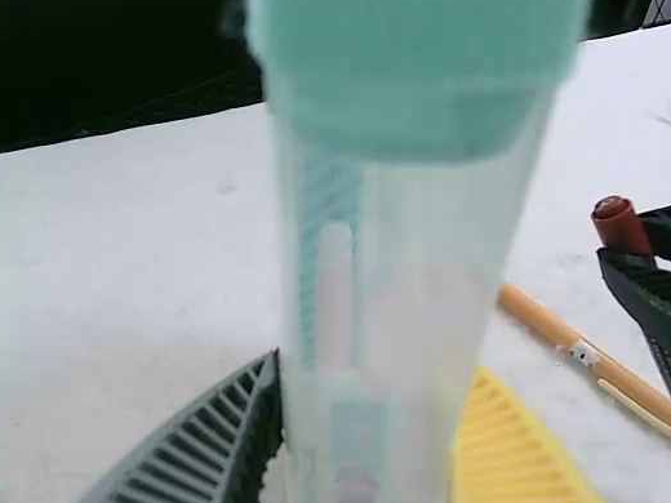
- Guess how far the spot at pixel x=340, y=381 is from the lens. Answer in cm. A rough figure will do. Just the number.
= 11
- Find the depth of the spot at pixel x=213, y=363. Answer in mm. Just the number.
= 296
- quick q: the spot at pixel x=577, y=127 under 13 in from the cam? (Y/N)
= N
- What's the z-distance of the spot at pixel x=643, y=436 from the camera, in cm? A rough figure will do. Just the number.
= 26
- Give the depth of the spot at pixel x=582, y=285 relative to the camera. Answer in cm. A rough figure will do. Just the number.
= 34
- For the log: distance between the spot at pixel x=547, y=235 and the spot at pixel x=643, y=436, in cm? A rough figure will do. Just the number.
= 15
